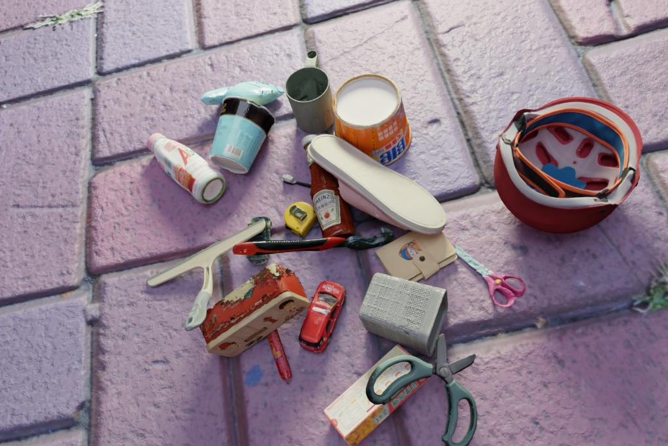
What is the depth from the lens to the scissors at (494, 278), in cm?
95.8
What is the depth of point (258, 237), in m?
1.037
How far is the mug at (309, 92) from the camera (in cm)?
114.0
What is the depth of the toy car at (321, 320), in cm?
96.3
